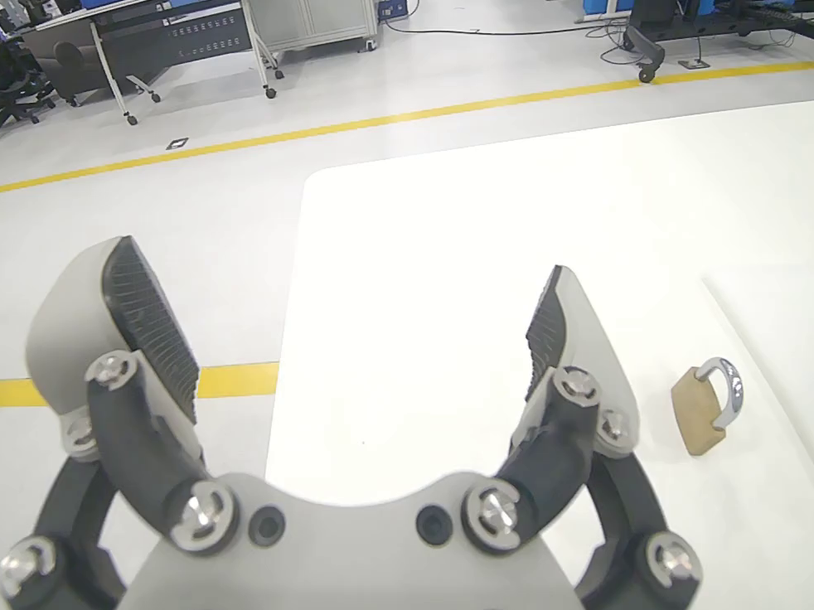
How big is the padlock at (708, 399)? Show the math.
Physical span ≈ 4.2 cm
Edges: (697, 367), (722, 439)
Apparent span = √((722 - 697)² + (439 - 367)²) = 76 px
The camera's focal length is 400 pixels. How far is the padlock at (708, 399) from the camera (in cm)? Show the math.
Depth = focal length × physical span / apparent span = 400 × 4.2 / 76 = 22.1 cm
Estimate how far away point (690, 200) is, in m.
0.378
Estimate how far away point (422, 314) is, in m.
0.342
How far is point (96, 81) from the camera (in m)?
3.156
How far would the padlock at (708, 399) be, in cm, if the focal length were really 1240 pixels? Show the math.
Depth = focal length × physical span / apparent span = 1240 × 4.2 / 76 = 68.5 cm
